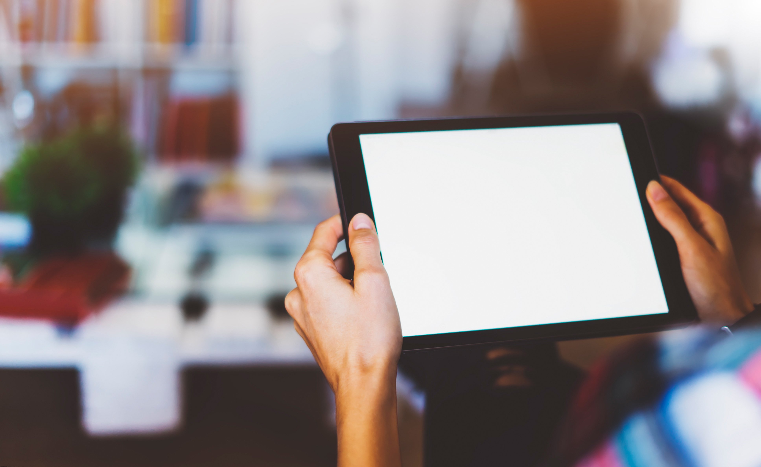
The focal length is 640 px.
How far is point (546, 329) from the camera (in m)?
0.430
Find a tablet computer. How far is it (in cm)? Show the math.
Location: (514, 225)
Endpoints: (337, 182), (678, 267)
Size in the image = √((678 − 337)² + (267 − 182)²) = 351 px
Real size ≈ 24.3 cm
Depth = focal length × real size ÷ size in the image = 640 × 24.3 ÷ 351 = 44.3 cm
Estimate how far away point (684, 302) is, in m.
0.456
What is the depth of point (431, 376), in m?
0.443
